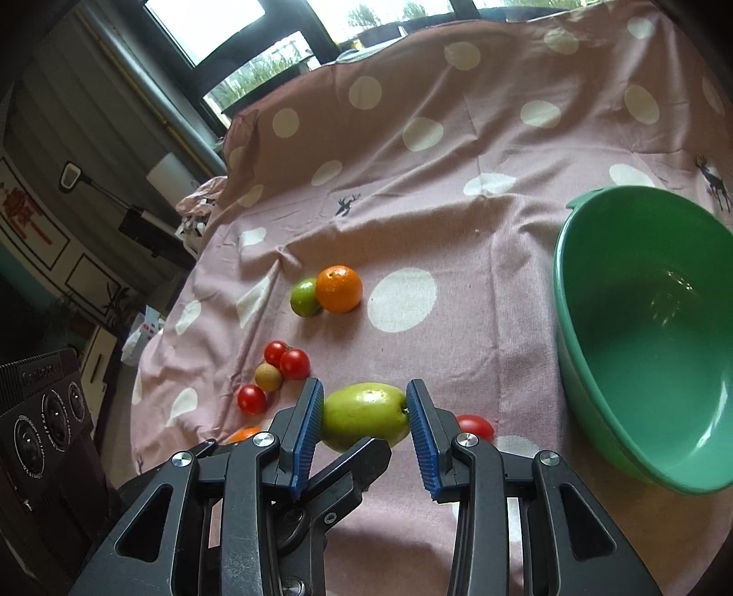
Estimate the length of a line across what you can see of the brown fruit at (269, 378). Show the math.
True span ≈ 3.0 cm
Opposite edges: (257, 366), (279, 388)
Span in pixels = √((279 - 257)² + (388 - 366)²) = 31 px
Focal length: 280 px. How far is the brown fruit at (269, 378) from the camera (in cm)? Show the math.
Distance = focal length · true span / span in pixels = 280 · 3.0 / 31 = 27.1 cm
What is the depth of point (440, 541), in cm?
11.4
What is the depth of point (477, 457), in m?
0.069
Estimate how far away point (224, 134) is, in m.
1.066
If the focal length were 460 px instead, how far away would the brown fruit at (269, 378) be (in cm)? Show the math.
Distance = focal length · true span / span in pixels = 460 · 3.0 / 31 = 44.5 cm
